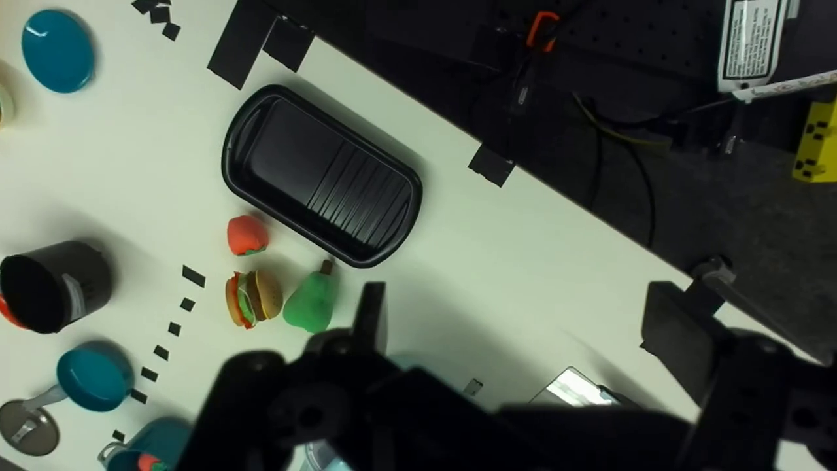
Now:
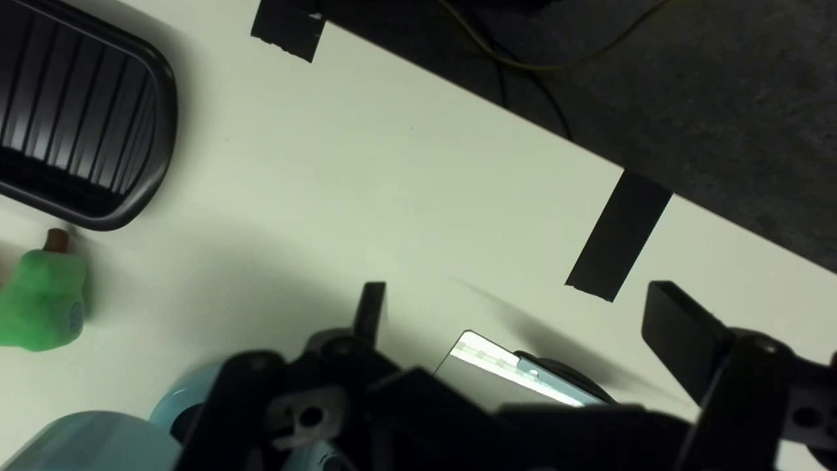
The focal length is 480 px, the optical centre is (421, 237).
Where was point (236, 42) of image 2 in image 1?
[458, 170]
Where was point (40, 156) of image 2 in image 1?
[327, 217]
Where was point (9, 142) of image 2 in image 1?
[311, 207]
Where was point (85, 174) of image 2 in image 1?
[350, 231]
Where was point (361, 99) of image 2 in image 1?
[528, 212]
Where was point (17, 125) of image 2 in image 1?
[319, 198]
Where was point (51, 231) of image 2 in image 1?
[324, 261]
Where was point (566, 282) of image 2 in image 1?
[640, 346]
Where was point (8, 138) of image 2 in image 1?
[312, 204]
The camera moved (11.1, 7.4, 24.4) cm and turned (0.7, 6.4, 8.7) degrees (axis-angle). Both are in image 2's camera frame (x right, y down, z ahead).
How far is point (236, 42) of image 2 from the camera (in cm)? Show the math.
Same point in image 1: (458, 170)
Lens distortion: small
Corrected for the turn = (458, 170) rotated by (-0.7, -6.4, -8.7) degrees = (394, 175)
Shift in x = 394 - 236 = 158 px
Pixels from centre = 394 - 421 = -27 px
Depth = (focal length * move right - pixels from centre * move ahead) / shift = (480 * 11.1 - (-27) * 24.4) / 158 = (5328 - (-658.8)) / 158 = 5986.8 / 158 = 37.9 cm
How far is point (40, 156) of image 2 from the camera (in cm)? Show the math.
Same point in image 1: (327, 217)
Lens distortion: small
Corrected for the turn = (327, 217) rotated by (-0.7, -6.4, -8.7) degrees = (268, 241)
Shift in x = 268 - 40 = 228 px
Pixels from centre = 268 - 421 = -153 px
Depth = (focal length * move right - pixels from centre * move ahead) / shift = (480 * 11.1 - (-153) * 24.4) / 228 = (5328 - (-3733.2)) / 228 = 9061.2 / 228 = 39.7 cm
